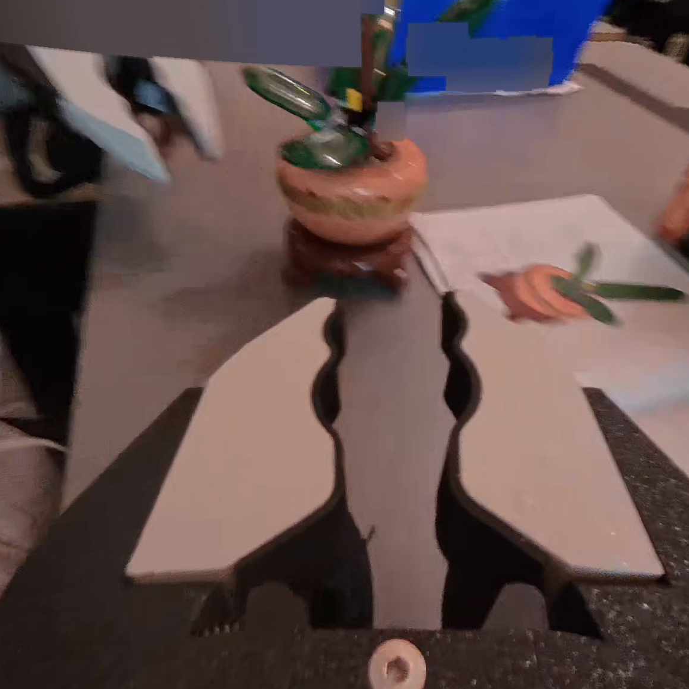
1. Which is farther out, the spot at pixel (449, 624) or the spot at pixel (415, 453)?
the spot at pixel (415, 453)
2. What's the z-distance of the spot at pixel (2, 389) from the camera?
0.276 m
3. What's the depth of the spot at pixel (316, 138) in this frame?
0.239 m
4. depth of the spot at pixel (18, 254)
0.391 m
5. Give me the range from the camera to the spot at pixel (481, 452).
0.077 m
